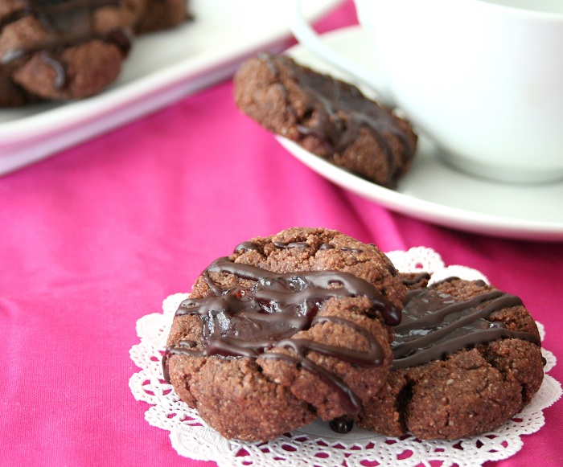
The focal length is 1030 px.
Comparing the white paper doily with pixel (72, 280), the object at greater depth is pixel (72, 280).
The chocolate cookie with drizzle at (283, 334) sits twenty-six centimetres from the camera.
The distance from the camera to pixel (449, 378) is twenty-seven centimetres.
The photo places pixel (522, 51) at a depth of thirty-three centimetres.
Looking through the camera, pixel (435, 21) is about thirty-four centimetres away.
